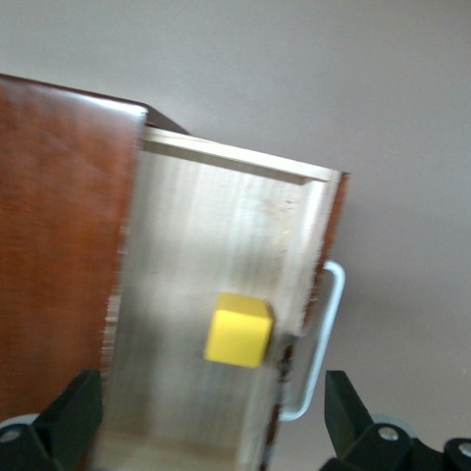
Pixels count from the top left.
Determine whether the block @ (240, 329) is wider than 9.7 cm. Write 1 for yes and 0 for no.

0

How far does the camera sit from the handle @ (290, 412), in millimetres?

Its depth is about 377 mm.

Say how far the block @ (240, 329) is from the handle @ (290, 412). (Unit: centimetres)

approx 11.3 cm

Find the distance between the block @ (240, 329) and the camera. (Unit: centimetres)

Looks like 33.6 cm.

